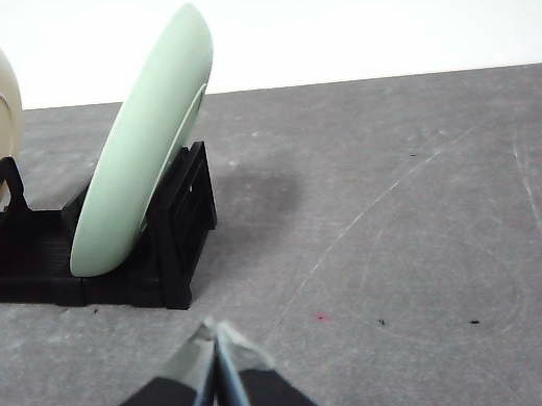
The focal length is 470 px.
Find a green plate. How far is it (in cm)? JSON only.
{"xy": [141, 151], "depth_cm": 24.2}
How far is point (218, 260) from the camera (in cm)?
36.9
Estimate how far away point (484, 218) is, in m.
0.365
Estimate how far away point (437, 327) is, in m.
0.280
